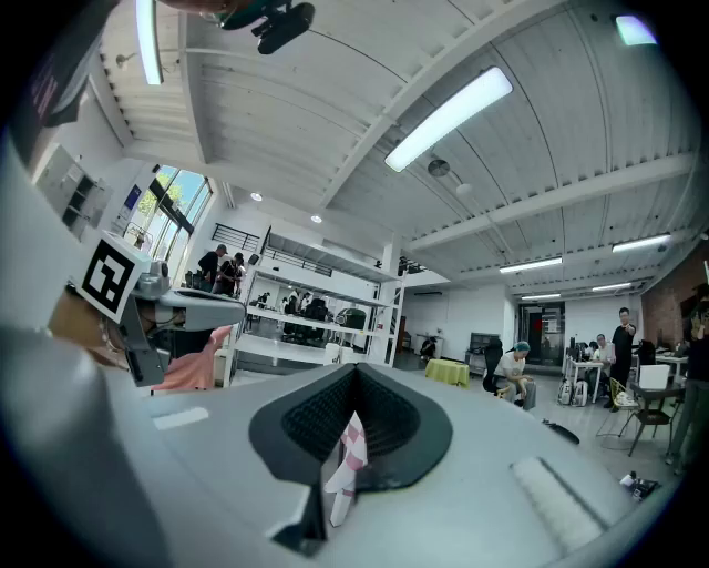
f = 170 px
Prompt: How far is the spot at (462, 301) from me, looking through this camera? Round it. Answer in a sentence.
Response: The spot at (462, 301) sits about 4.8 m away.

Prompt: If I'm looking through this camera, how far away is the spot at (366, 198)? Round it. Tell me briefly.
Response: 2.3 m.

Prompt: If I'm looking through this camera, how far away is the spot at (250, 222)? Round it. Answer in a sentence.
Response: The spot at (250, 222) sits about 6.9 m away.

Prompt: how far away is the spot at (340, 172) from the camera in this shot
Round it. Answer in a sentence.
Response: The depth is 1.7 m.

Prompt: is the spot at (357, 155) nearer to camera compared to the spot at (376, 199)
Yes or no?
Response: Yes.

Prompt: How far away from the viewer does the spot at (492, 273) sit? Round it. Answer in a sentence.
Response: The spot at (492, 273) sits about 3.4 m away.

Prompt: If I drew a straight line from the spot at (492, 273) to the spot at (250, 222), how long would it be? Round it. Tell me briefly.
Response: Around 9.4 m.

